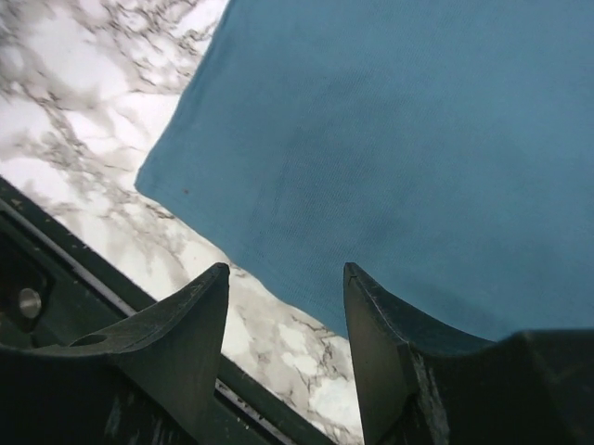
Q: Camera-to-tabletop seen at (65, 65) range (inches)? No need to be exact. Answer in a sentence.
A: The distance from the camera to the tabletop seen at (65, 65) is 13 inches.
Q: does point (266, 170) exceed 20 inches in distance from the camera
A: No
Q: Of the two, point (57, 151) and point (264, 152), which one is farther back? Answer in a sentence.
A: Of point (57, 151) and point (264, 152), the one farther from the camera is point (57, 151).
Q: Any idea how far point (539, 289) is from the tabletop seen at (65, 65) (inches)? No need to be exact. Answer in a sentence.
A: Taking depth into account, point (539, 289) and the tabletop seen at (65, 65) are 16 inches apart.
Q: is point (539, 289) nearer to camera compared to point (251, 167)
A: Yes
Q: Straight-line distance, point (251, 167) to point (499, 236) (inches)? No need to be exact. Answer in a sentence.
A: The actual distance between point (251, 167) and point (499, 236) is close to 6 inches.
